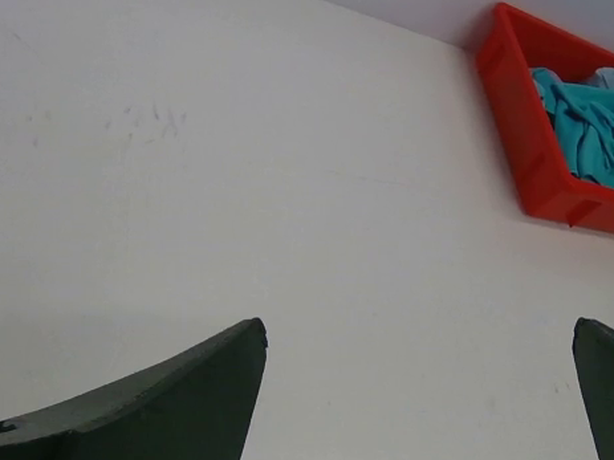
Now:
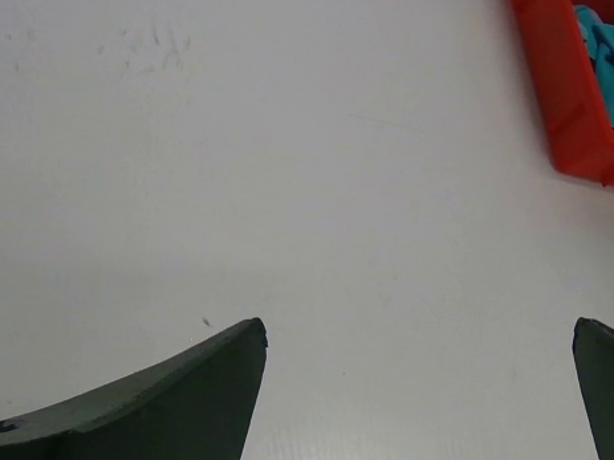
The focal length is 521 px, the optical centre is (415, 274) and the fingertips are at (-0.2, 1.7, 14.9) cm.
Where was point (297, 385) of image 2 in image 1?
[286, 415]
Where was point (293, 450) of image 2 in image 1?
out of view
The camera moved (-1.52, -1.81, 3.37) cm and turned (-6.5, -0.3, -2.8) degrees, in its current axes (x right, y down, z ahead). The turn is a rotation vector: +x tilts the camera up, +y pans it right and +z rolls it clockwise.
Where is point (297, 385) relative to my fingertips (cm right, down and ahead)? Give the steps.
In image 1: (286, 415)
Lens distortion: small
With the camera's turn undone = (286, 415) rotated by (6.5, 0.3, 2.8) degrees = (287, 347)
Shift in y = 347 − 385 = -38 px
Pixels from centre = 347 − 274 = 73 px
Depth = (focal length × move down − pixels from centre × move ahead) ÷ shift = (521 × (-1.81) − 73 × 3.37) ÷ (-38) = (-943.01 − 246.01) ÷ (-38) = -1189.02 ÷ (-38) = 31.3 cm
Right of the camera = (x − centre x) × depth ÷ focal length = (297 − 415) × 31.3 ÷ 521 = -7.1 cm
Down from the camera = (y − centre y) × depth ÷ focal length = (385 − 274) × 31.3 ÷ 521 = 6.7 cm
Offset = (right, down, depth) − fingertips = (-7.1, 6.7, 31.3) − (-0.2, 1.7, 14.9) = (-6.9, 5.0, 16.4) cm
Between the fingers? no
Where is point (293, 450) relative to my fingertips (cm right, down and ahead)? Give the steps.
In image 1: out of view, so can't triangulate
Estimated depth ≈ 29.9 cm
Right of the camera = (x − centre x) × depth ÷ focal length = (293 − 415) × 29.9 ÷ 521 = -7.0 cm
Down from the camera = (y − centre y) × depth ÷ focal length = (450 − 274) × 29.9 ÷ 521 = 10.1 cm
Offset = (right, down, depth) − fingertips = (-7.0, 10.1, 29.9) − (-0.2, 1.7, 14.9) = (-6.8, 8.4, 15.0) cm
Between the fingers? no
